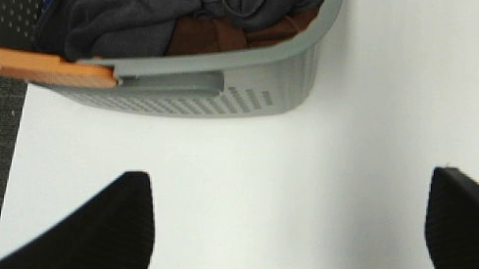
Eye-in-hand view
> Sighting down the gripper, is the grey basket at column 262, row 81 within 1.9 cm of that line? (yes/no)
no
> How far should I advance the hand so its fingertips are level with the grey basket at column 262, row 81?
6.9 in
